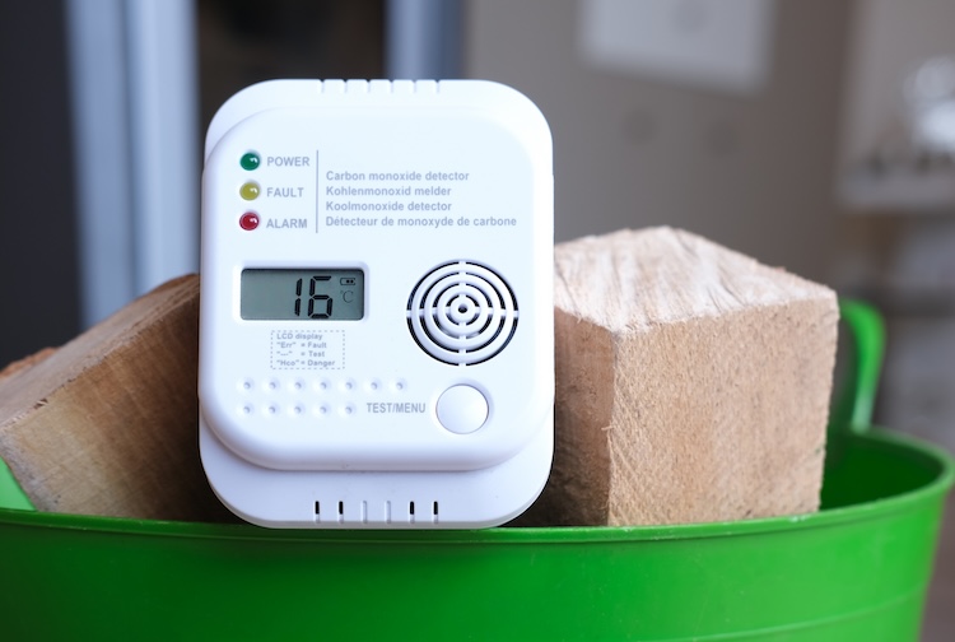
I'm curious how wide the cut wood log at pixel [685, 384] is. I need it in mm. 84 mm
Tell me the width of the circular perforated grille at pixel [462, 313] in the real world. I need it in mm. 29 mm
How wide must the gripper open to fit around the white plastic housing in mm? 94 mm
